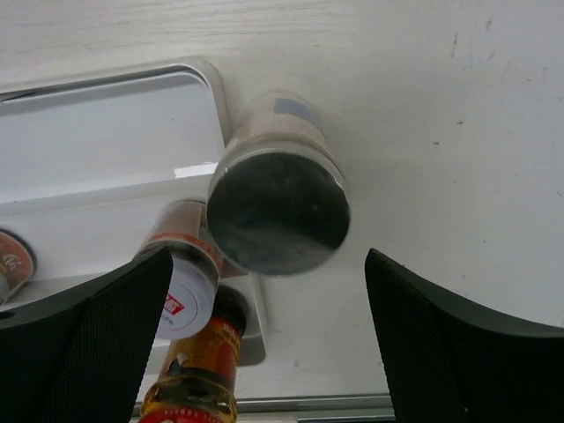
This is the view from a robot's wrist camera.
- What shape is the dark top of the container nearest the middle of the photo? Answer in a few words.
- Round
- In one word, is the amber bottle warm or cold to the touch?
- Unknown
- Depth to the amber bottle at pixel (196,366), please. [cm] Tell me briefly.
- Roughly 24.5 centimeters.
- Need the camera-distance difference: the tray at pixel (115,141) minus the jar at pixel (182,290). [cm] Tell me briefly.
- Looks like 5.3 centimeters.
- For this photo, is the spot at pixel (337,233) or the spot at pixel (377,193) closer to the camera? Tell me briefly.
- The spot at pixel (337,233) is closer.
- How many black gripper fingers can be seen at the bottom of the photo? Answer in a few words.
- Two
